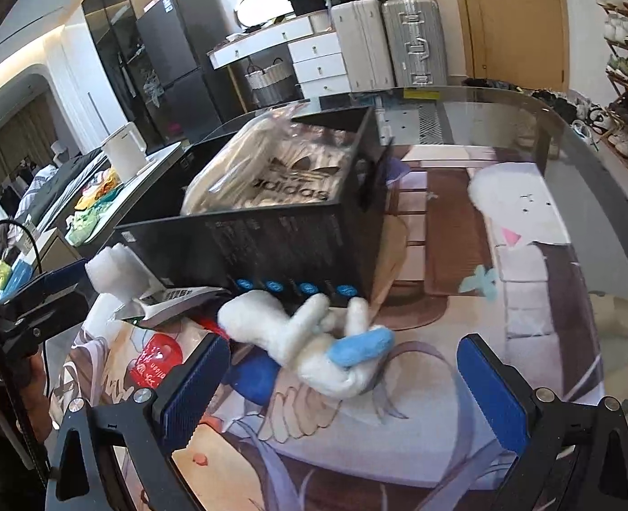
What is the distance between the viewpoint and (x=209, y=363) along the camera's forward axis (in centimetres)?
9.4

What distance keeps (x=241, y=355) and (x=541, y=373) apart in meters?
0.165

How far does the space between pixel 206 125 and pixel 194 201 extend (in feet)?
7.959

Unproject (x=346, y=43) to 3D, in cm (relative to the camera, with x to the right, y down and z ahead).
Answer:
(15.9, -133.6, 136.4)

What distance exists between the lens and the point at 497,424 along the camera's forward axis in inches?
2.36

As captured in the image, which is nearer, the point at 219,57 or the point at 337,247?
the point at 337,247

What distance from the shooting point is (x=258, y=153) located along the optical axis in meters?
0.141

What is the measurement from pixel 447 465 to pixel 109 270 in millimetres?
210

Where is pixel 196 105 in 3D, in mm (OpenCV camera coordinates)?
(-1031, -1258, 1951)

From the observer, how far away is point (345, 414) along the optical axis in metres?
0.115

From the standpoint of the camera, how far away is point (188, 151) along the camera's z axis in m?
0.232

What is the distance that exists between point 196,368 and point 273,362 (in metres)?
0.066

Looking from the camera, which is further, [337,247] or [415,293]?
[415,293]

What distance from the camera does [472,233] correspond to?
164 millimetres

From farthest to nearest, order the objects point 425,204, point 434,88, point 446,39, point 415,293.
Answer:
point 446,39, point 434,88, point 425,204, point 415,293

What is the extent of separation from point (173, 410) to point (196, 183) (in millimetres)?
107

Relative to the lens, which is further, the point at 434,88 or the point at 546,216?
the point at 434,88

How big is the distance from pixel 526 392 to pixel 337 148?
177mm

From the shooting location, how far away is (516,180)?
186 millimetres

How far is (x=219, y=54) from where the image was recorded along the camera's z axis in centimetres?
160.1

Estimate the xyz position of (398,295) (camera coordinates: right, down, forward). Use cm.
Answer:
(4.8, 2.3, 15.1)

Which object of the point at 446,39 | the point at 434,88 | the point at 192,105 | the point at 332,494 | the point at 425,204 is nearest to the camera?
the point at 332,494

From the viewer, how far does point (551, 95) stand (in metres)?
1.057
